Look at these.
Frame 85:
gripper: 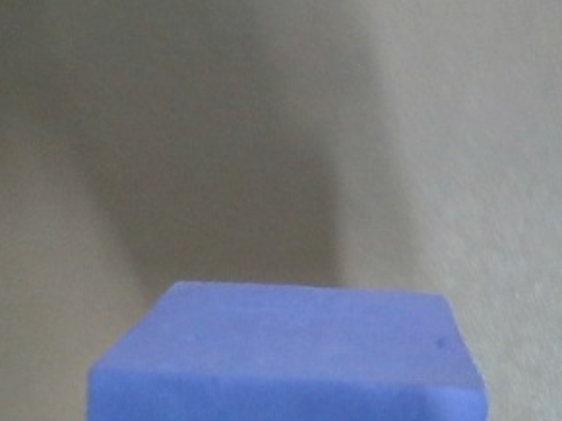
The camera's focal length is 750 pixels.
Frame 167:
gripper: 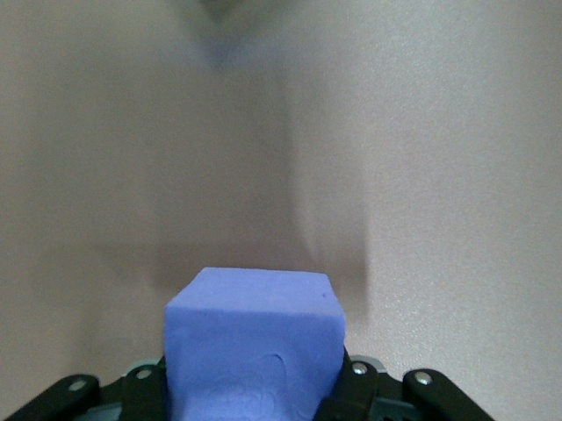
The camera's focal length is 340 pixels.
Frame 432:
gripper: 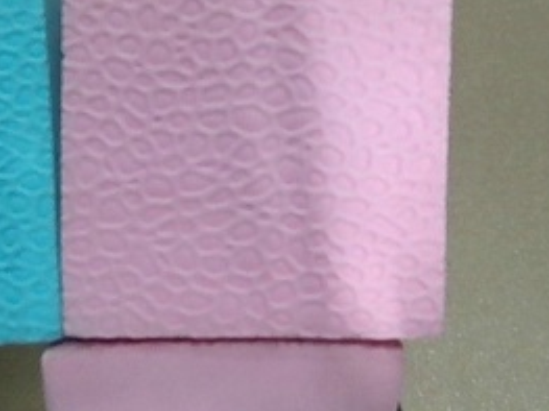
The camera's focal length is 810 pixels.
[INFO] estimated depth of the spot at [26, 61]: 4.9 inches
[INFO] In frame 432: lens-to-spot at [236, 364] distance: 5.1 inches
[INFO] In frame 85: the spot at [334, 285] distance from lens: 9.5 inches
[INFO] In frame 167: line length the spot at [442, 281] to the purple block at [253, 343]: 3.9 inches
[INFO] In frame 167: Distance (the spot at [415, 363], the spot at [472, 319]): 1.4 inches
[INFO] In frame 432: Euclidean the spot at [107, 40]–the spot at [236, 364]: 2.1 inches
